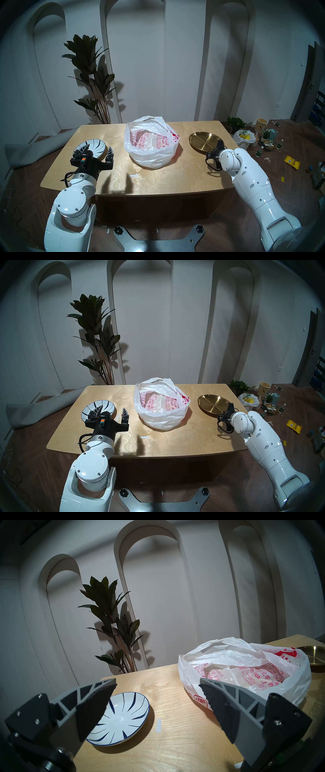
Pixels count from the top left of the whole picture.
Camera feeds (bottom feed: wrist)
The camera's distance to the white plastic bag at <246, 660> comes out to 43.3 cm.
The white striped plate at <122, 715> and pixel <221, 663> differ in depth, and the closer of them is the white striped plate at <122, 715>.
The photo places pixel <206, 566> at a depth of 132.4 cm.
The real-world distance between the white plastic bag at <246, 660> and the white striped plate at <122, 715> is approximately 47.3 cm.
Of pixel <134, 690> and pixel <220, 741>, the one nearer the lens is pixel <220, 741>.
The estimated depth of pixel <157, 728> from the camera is 30.2 cm.
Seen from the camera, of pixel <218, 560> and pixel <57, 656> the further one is pixel <57, 656>.
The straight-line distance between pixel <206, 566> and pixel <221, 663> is 132.9 cm.
